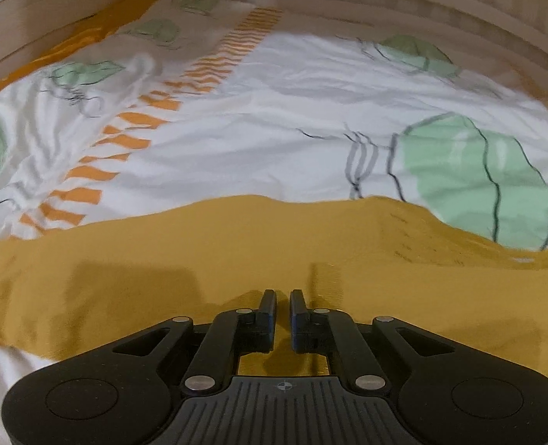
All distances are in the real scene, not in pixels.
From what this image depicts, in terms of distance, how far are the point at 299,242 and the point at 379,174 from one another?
0.117 meters

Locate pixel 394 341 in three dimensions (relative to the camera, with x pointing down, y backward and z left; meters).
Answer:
(0.035, -0.075, -0.036)

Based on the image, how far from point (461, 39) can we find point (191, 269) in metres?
1.018

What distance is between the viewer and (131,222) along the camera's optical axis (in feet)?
0.658

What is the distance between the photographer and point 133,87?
0.374 meters

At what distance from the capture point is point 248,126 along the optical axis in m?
0.298

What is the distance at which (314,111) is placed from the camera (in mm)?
319

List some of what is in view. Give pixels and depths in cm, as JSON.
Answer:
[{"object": "mustard-yellow knit garment", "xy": [171, 267], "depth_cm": 17.4}]

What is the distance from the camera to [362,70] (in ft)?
1.442

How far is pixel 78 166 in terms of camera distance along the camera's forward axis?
26.3 cm

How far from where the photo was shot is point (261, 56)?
48.1 centimetres

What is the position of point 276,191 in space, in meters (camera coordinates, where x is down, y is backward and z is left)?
(-0.024, -0.223, -0.002)

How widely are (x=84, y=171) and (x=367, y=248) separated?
284 mm

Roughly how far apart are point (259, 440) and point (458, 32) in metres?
1.082

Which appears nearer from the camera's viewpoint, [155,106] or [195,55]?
[155,106]

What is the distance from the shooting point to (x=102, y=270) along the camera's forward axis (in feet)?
0.562

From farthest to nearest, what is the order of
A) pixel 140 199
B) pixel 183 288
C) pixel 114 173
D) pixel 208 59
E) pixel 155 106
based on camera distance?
pixel 208 59, pixel 155 106, pixel 114 173, pixel 140 199, pixel 183 288

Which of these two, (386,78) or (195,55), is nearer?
(386,78)
